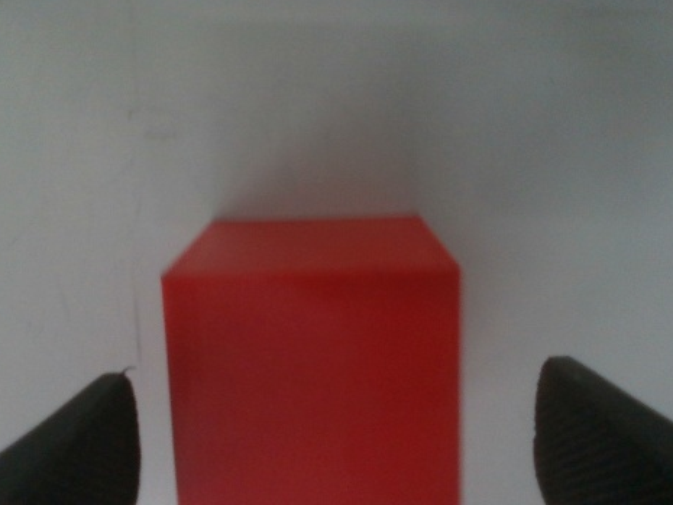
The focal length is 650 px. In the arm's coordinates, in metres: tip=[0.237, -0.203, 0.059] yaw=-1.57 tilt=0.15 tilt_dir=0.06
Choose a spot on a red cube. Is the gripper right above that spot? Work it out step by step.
Red cube: at (310, 362)
Where the gripper would land: (344, 405)
Offset right in the picture ≈ -0.006 m
Offset up in the picture ≈ 0.009 m
Picture right, in the arm's axes = (cos(yaw), sin(yaw)) = (cos(-1.57), sin(-1.57)) = (0.001, -1.000)
Picture up, in the arm's axes = (-sin(yaw), cos(yaw)) = (1.000, 0.001)
Move = offset right · picture right + offset up · picture up = -0.006 · (0.001, -1.000) + 0.009 · (1.000, 0.001) = (0.009, 0.006) m
Goal = tip + move = (0.237, -0.203) + (0.009, 0.006) = (0.246, -0.197) m
Distance to move = √(0.009² + 0.006²) = 0.011 m
Lined up (within 0.02 m)? 0.011 < 0.02, so yes
